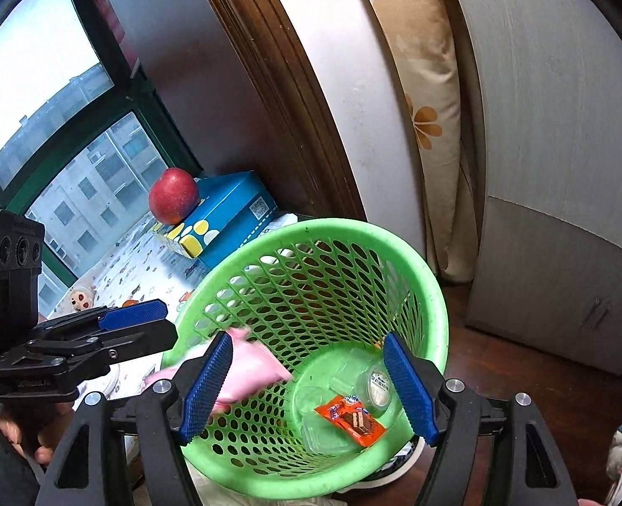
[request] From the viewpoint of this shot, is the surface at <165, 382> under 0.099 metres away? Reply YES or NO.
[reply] YES.
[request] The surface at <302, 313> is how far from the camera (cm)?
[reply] 37.2 centimetres.
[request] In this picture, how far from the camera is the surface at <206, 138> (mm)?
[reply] 411 millimetres.
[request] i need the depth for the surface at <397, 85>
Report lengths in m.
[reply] 0.456 metres.
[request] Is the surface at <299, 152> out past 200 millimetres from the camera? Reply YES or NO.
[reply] YES.
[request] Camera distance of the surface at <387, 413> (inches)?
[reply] 12.3 inches.
